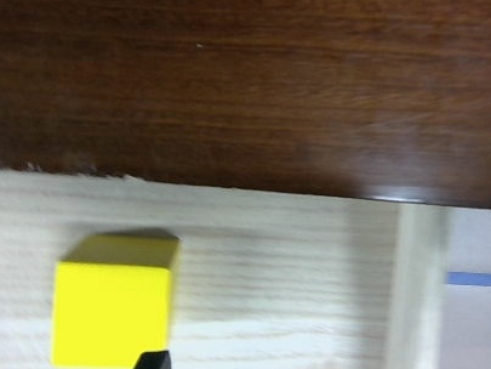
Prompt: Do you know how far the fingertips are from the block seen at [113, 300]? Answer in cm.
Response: The separation between the fingertips and the block seen at [113, 300] measures 14cm.

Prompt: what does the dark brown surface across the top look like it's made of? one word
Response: Wood

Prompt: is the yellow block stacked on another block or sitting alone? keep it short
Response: Sitting alone

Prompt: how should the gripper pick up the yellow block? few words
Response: Grip opposite sides, lift straight up

